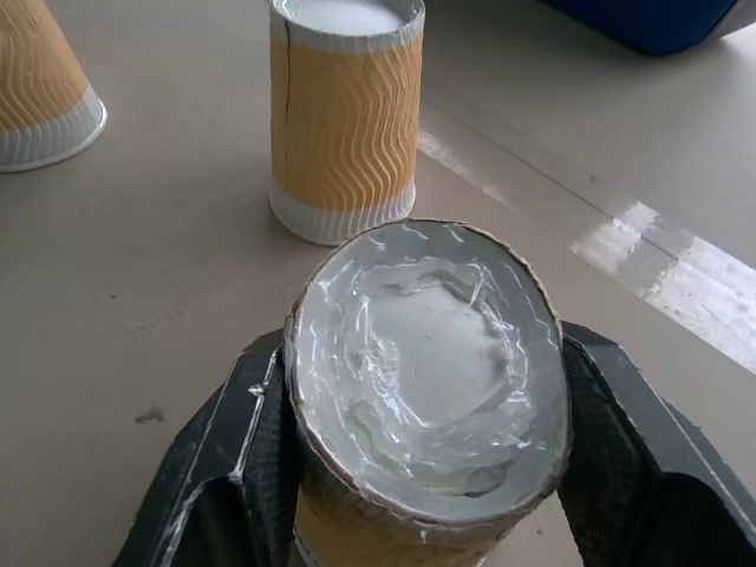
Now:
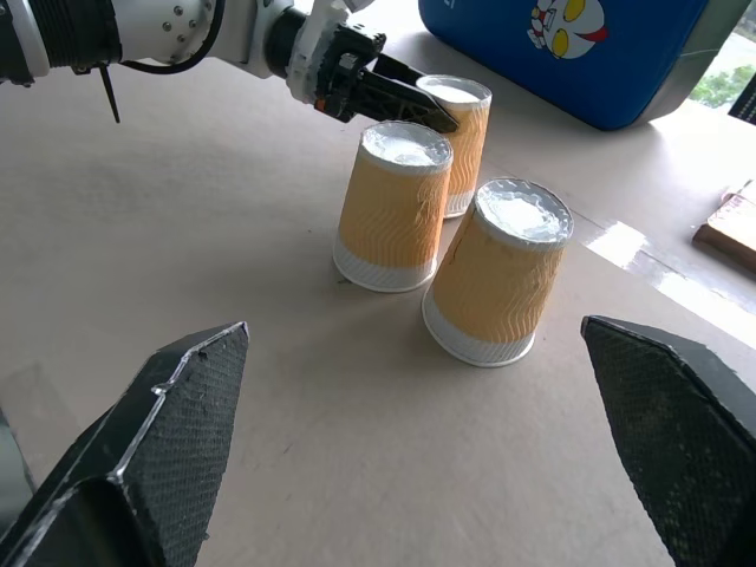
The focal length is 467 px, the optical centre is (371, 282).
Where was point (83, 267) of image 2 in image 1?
out of view
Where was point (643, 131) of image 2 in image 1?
[714, 54]
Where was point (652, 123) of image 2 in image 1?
[730, 40]
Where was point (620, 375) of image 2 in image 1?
on the gripper
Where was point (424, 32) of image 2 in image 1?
out of view
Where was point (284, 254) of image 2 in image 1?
[48, 345]
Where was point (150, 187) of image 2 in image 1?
out of view
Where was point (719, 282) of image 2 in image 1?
out of view
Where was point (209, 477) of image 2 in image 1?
on the gripper
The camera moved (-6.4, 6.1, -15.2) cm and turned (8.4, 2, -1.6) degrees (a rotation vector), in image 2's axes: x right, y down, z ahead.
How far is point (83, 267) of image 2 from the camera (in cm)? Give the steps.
Same point in image 1: out of view, so can't triangulate
Depth by eye ≈ 27.7 cm
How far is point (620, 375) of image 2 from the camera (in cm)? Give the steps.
Same point in image 1: it moves with the camera, so can't triangulate
Depth by eye ≈ 8.7 cm
